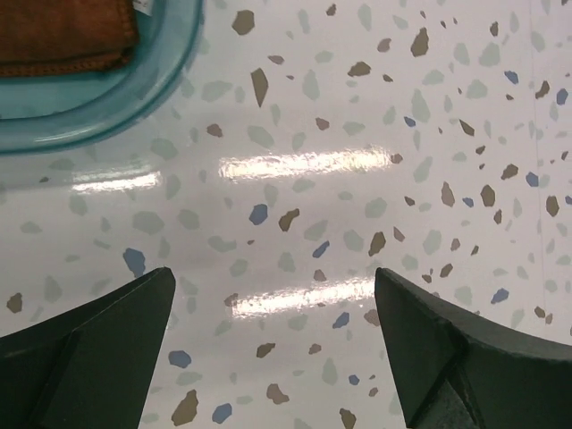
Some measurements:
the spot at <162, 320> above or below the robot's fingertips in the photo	Below.
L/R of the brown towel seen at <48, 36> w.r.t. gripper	Left.
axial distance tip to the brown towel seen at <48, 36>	130 millimetres.
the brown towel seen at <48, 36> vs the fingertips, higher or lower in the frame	Higher.
